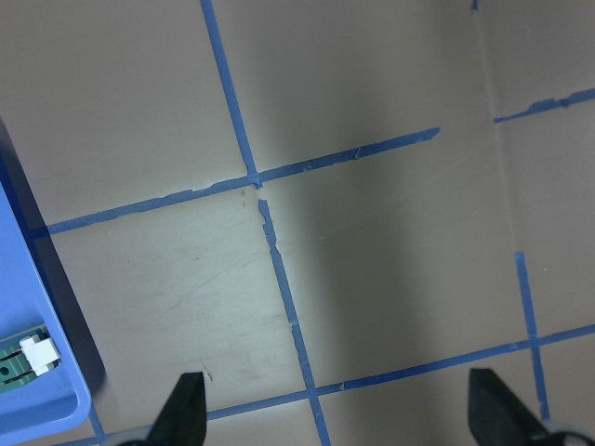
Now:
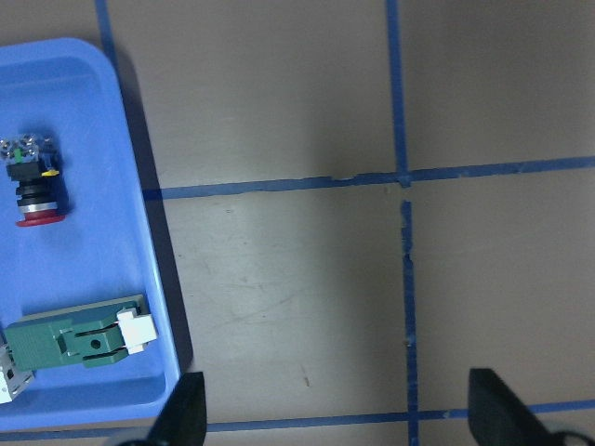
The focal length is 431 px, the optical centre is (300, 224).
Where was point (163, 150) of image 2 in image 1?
[40, 191]
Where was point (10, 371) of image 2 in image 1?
out of view
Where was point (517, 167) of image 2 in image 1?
[352, 154]
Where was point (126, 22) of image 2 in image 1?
out of view
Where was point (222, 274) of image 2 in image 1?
[115, 292]
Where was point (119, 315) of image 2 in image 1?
[22, 342]
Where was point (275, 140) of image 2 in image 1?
[135, 167]
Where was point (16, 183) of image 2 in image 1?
out of view
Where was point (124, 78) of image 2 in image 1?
out of view
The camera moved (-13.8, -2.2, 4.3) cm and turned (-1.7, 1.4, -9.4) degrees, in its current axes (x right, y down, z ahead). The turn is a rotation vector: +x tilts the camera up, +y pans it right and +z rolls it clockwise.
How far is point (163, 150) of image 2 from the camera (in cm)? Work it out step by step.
Match in image 1: (40, 191)
Lens distortion: small
With the camera's turn undone = (40, 191) rotated by (1.7, -1.4, 9.4) degrees = (34, 134)
Disparity in x = 34 - 163 = -129 px
Pixels from centre = 34 - 300 = -266 px
Depth = (focal length · move right - pixels from centre · move ahead) / disparity = (431 · (-13.8) - (-266) · 4.3) / (-129) = (-5947.8 - (-1143.8)) / (-129) = -4804 / (-129) = 37.2 cm
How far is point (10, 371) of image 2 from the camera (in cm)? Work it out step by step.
Match in image 1: out of view, so can't triangulate
Depth ≈ 39.1 cm
